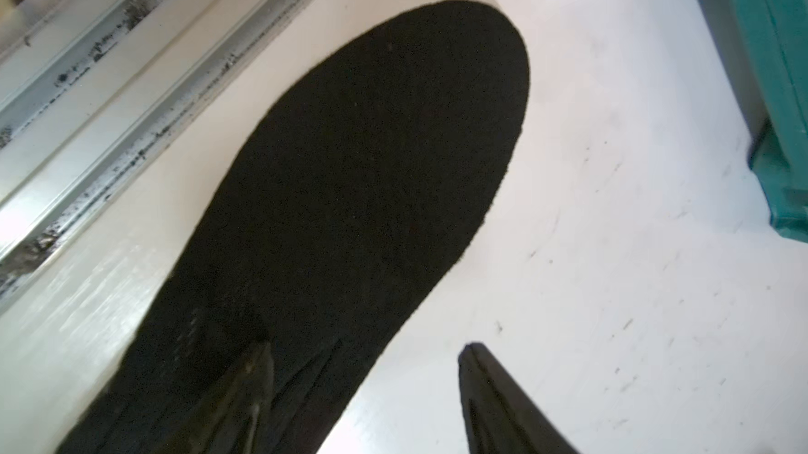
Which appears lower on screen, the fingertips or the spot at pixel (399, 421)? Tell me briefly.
The spot at pixel (399, 421) is lower in the photo.
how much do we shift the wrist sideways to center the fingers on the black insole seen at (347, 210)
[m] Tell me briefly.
Close to 0.007 m to the left.
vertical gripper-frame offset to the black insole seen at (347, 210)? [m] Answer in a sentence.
Shift 0.037 m up to line up.
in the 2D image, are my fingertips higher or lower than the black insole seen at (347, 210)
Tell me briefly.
In the 2D image, the fingertips appear lower than the black insole seen at (347, 210).
